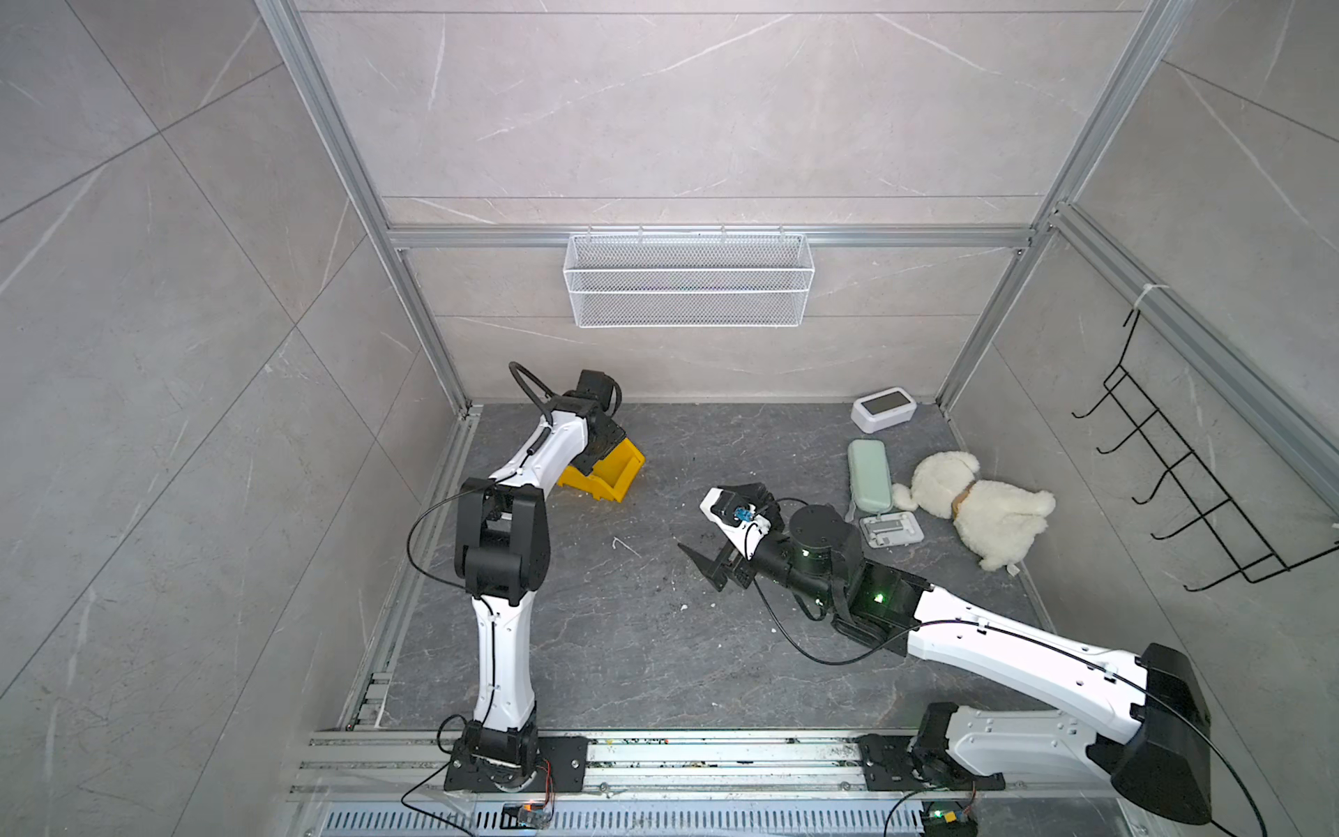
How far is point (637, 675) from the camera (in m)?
0.839
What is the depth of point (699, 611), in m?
0.906
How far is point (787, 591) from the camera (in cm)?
93.0
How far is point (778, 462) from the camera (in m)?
1.124
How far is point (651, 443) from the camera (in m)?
1.153
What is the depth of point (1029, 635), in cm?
47.1
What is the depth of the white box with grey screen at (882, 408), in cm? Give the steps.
Edge pixels: (850, 419), (913, 398)
Actual size ≈ 15.6 cm
Apparent size = sqrt((913 - 850)^2 + (419 - 398)^2) = 66 px
Focal length ≈ 510 px
Depth = focal length * actual size / apparent size = 510 * 15.6 / 66 = 120.5 cm
